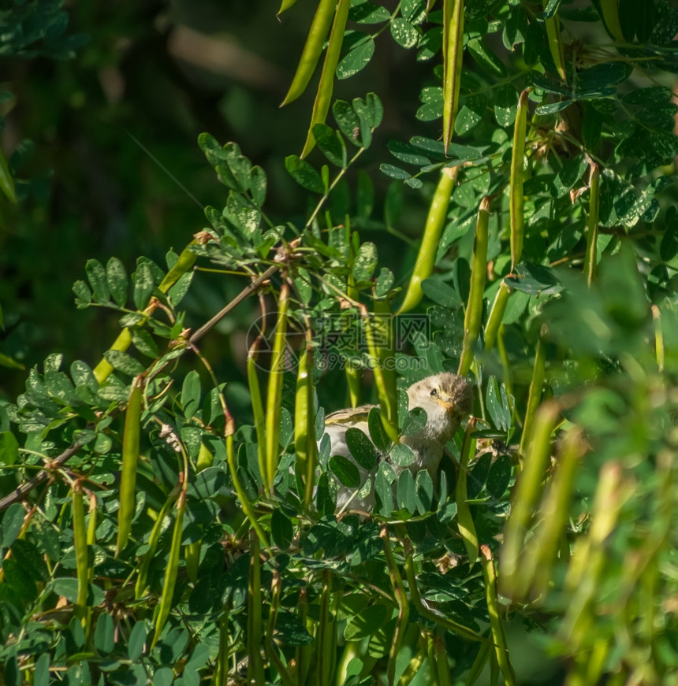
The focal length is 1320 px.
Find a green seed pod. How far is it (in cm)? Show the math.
Position in the image: (276, 389)
Opposite edges: (268, 491), (284, 283)
Apparent span = sqrt((284 - 268)^2 + (491 - 283)^2) = 209 px
Real span ≈ 4.6 cm
Depth = focal length * real span / apparent span = 1320 * 4.6 / 209 = 29.1 cm
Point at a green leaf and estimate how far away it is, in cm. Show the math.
Position in the image: (534, 279)
Opposite edges: (508, 276), (562, 286)
Apparent span = sqrt((562 - 508)^2 + (286 - 276)^2) = 55 px
Real span ≈ 1.3 cm
Depth = focal length * real span / apparent span = 1320 * 1.3 / 55 = 31.2 cm
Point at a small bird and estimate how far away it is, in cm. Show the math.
Position in the image: (422, 443)
Opposite edges: (337, 493), (471, 386)
Apparent span = sqrt((471 - 337)^2 + (493 - 386)^2) = 171 px
Real span ≈ 5.5 cm
Depth = focal length * real span / apparent span = 1320 * 5.5 / 171 = 42.5 cm
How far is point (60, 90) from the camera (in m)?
0.527
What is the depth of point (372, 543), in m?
0.312
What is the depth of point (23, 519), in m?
0.304
